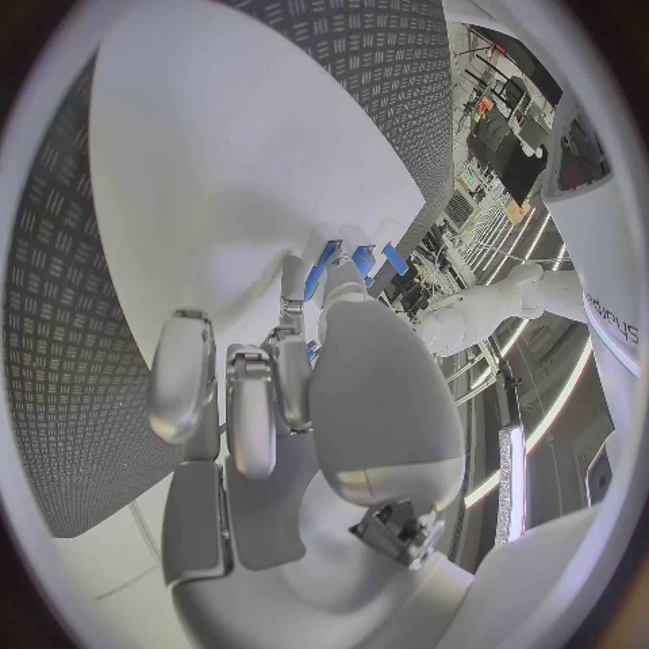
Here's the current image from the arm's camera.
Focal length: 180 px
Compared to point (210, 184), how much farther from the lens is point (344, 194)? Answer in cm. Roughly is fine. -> 6
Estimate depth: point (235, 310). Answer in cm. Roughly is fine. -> 11
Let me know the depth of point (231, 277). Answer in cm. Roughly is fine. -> 9
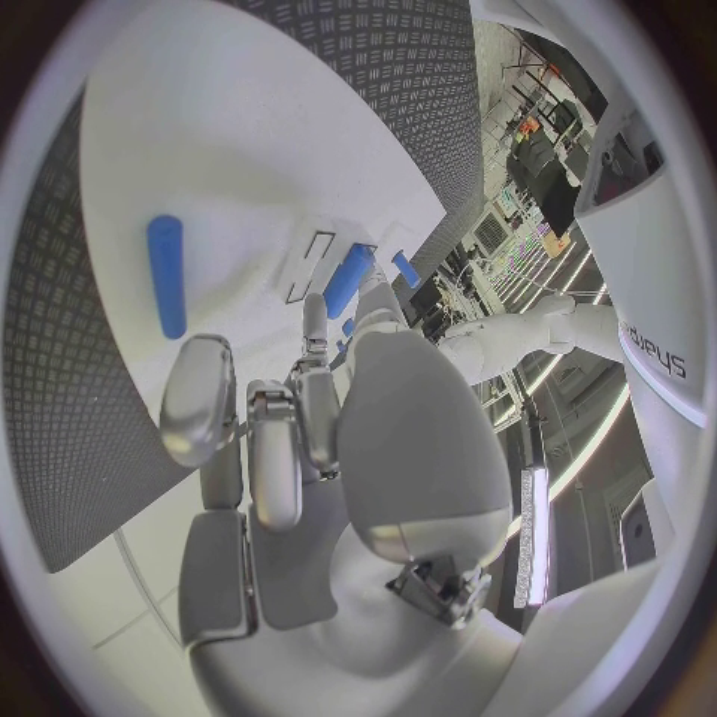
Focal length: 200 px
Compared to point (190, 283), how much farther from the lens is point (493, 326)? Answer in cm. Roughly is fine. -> 29
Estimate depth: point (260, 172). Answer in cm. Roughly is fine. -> 7
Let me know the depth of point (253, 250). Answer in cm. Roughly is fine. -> 10
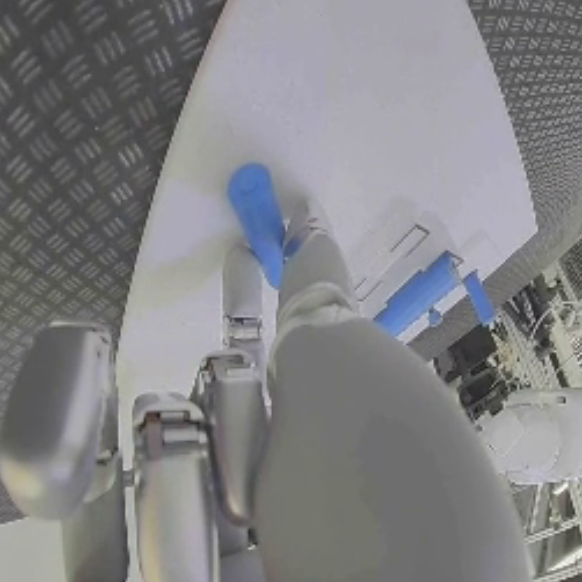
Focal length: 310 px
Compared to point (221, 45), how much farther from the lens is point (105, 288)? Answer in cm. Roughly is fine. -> 4
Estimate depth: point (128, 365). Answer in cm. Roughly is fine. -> 15
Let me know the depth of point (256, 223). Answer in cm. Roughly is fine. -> 10
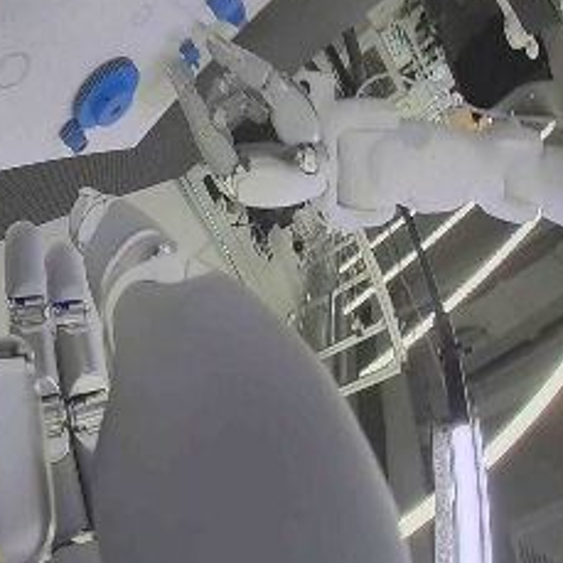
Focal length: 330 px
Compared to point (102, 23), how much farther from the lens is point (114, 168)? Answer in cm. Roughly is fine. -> 24
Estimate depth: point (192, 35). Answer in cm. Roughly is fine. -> 27
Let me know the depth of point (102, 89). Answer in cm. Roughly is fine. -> 22
